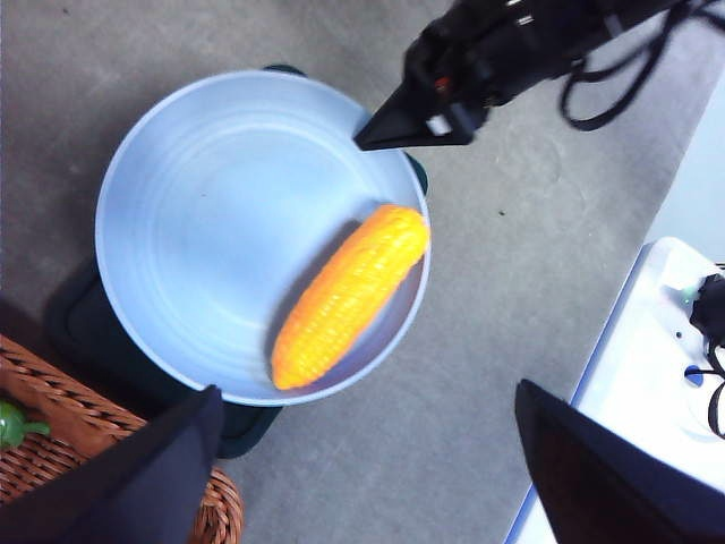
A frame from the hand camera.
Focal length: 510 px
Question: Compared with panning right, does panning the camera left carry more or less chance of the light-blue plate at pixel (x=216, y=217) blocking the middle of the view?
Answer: more

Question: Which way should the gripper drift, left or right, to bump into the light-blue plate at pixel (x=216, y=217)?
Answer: left

